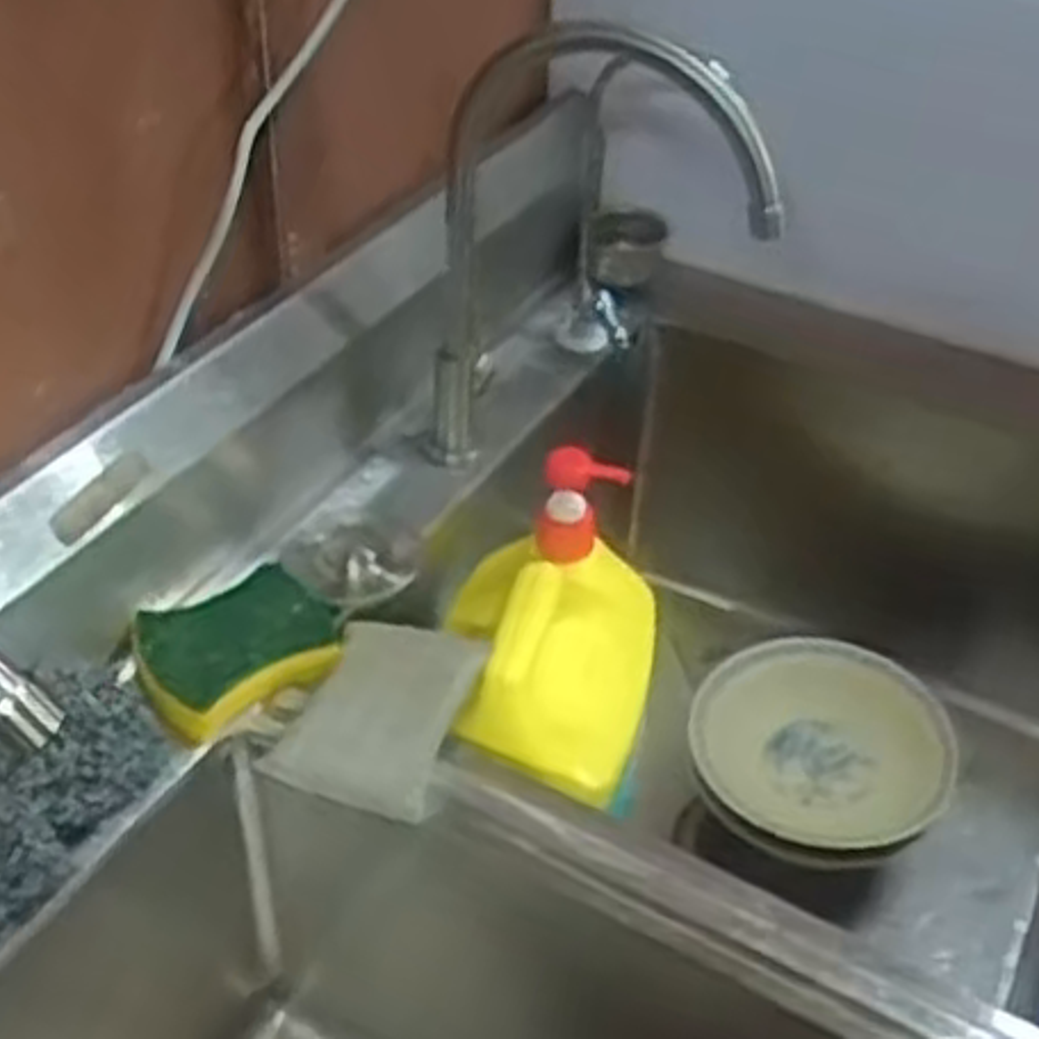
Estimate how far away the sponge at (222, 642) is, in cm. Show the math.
Endpoints: (150, 705), (334, 608)
Actual size ≈ 11.8 cm
Apparent size = √((334 − 150)² + (705 − 608)²) = 208 px
Focal length ≈ 1380 px
Distance = focal length × actual size ÷ apparent size = 1380 × 11.8 ÷ 208 = 78.3 cm
